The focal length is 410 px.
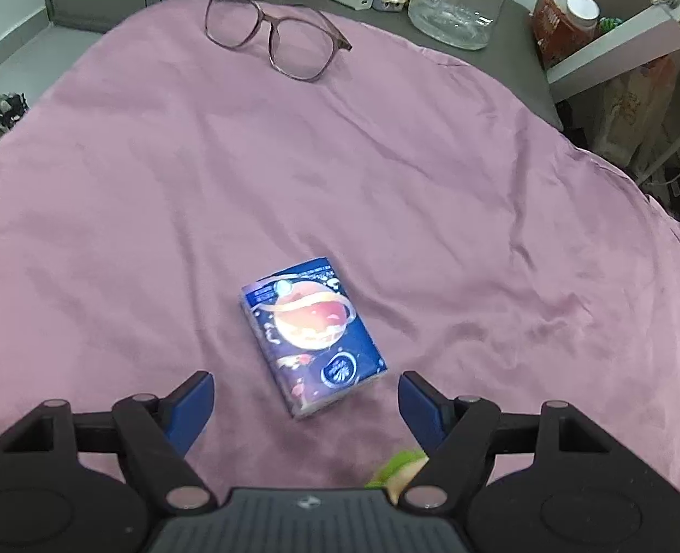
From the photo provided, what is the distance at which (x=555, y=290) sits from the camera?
0.271 m

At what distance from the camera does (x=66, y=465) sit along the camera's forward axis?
0.056 metres

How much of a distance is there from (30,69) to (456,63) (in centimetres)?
119.3

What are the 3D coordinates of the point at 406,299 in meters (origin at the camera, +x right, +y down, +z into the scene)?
(0.039, 0.013, 0.238)

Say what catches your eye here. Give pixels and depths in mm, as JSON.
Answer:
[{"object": "blue tissue pack", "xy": [312, 336], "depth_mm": 197}, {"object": "pink cloth", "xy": [148, 191], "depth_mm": 224}]

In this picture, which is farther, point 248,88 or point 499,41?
point 499,41

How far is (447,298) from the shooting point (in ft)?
0.804

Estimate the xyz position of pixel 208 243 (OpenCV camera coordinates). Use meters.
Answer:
(-0.074, -0.019, 0.222)

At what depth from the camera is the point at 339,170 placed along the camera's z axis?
26.2 cm

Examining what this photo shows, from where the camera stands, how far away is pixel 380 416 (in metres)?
0.206

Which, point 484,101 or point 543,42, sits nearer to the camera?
point 484,101

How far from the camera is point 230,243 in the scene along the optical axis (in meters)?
0.225

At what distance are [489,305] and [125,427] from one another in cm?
22.6

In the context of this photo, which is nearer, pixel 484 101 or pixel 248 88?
pixel 248 88

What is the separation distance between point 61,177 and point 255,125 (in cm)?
13.7

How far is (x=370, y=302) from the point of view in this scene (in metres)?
0.231

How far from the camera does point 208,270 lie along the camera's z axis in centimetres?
21.6
